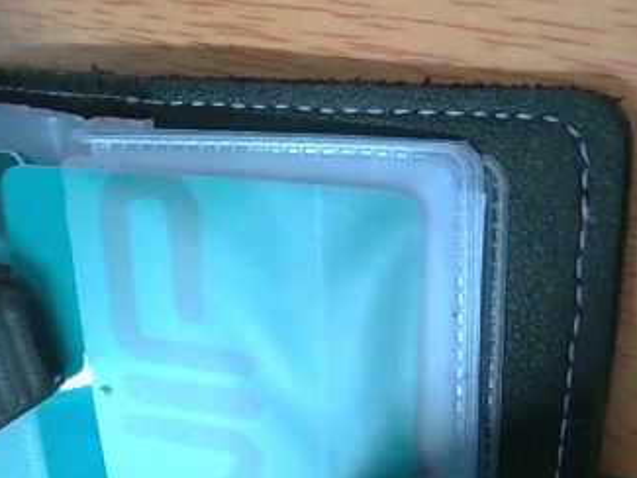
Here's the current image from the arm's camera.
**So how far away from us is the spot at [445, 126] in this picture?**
Approx. 7.8 cm

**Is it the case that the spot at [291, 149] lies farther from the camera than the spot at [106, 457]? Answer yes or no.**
No

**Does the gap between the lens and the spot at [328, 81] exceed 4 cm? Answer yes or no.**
Yes

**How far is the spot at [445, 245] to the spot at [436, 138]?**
Approx. 1.1 cm

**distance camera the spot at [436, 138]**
Approx. 7.8 cm

